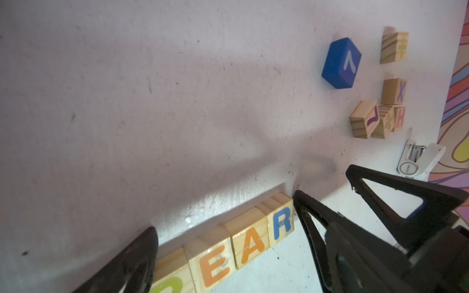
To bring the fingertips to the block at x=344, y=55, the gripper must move 9.3 cm to the right, 8.8 cm up and 9.4 cm forward.
